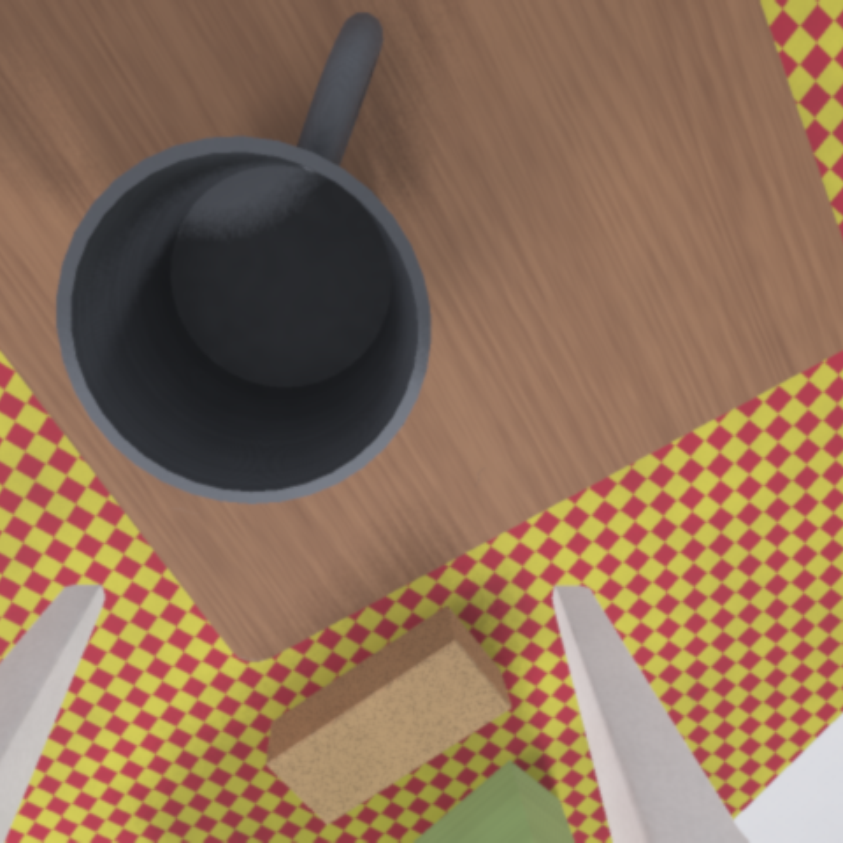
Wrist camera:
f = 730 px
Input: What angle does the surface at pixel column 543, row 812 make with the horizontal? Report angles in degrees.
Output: 90
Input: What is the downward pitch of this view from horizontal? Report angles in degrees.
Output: 71
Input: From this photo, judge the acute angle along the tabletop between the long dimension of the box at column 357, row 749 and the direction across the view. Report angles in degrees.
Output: 35
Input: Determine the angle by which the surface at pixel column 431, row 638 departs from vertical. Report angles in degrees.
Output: 0
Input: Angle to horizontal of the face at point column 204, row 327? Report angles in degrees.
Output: 0
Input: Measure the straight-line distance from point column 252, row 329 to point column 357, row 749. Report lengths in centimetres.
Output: 16.9
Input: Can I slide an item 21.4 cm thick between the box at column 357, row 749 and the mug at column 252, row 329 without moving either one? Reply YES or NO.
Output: NO
